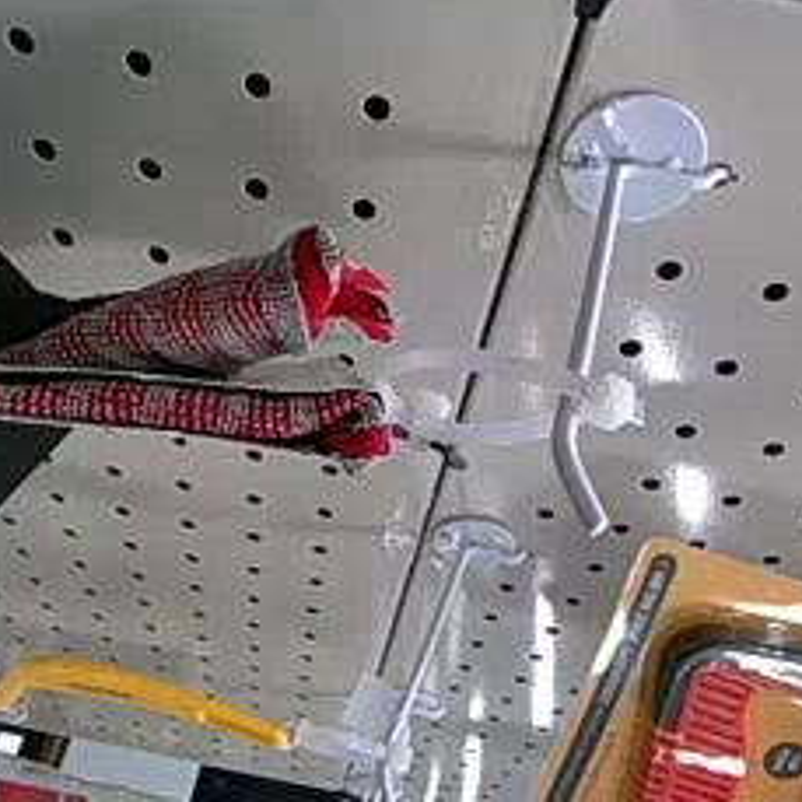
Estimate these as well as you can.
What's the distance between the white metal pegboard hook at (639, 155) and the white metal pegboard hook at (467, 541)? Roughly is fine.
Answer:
Roughly 17 cm
